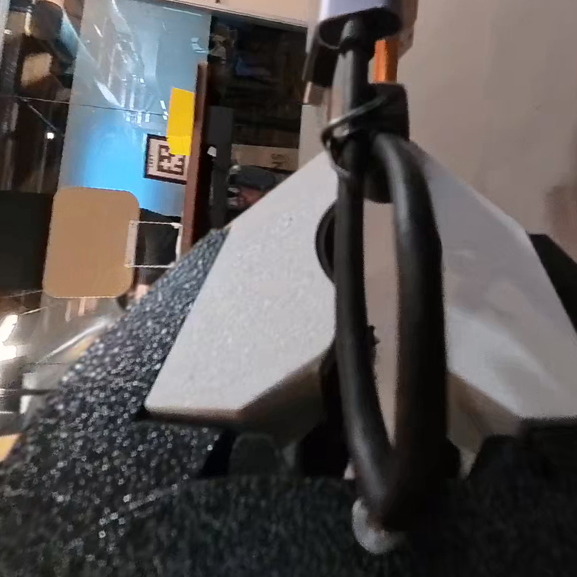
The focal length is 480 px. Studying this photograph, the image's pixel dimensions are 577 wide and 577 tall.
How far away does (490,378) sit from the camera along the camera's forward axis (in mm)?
68

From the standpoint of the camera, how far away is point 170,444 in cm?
6.9

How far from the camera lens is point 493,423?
0.066 m

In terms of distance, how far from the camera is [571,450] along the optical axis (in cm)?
6.0

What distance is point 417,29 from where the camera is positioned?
9.56 inches

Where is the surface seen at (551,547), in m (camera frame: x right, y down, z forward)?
(0.027, 0.025, 0.050)

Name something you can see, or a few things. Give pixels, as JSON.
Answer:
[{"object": "orange USB plug", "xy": [385, 60]}]

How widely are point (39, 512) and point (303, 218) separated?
0.059 m

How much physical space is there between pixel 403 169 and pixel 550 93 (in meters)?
0.105

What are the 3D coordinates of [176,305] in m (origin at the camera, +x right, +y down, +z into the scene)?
(-0.017, 0.001, 0.086)

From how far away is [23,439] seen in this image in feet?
0.239

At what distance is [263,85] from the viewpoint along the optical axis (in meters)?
3.921

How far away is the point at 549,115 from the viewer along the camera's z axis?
0.138m
